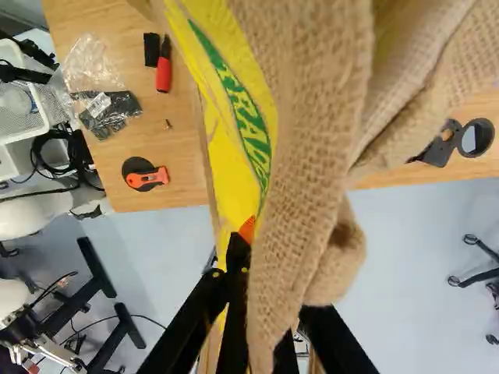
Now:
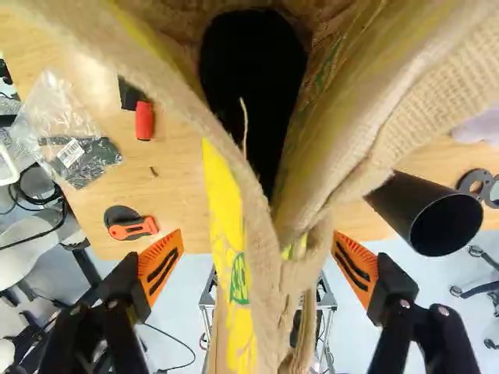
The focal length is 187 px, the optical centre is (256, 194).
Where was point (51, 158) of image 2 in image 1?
[81, 110]
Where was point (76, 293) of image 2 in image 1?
[78, 284]
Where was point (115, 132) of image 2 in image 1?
[137, 87]
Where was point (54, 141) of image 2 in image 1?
[85, 95]
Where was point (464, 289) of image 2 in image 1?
[462, 278]
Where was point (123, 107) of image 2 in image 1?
[146, 64]
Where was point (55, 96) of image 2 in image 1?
[91, 53]
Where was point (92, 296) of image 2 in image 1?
[93, 286]
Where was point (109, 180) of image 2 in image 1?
[129, 132]
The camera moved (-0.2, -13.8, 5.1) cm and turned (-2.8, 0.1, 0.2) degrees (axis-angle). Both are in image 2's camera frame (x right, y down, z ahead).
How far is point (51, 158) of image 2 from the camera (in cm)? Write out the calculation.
Same point in image 1: (81, 110)
Lens distortion: too large to triangulate
Depth ≈ 35.1 cm
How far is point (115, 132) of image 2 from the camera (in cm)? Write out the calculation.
Same point in image 1: (137, 87)
Lens distortion: small
Without the rotation = (137, 87) rotated by (2.8, -0.1, -0.2) degrees = (133, 75)
Parallax in y = 75 − 132 = -57 px
Pixels from centre = 75 − 194 = -119 px
Depth = (focal length × move down − pixels from centre × move ahead) / parallax = (187 × (-13.8) − (-119) × 5.1) / (-57) = (-2580.6 − (-606.9)) / (-57) = -1973.7 / (-57) = 34.6 cm
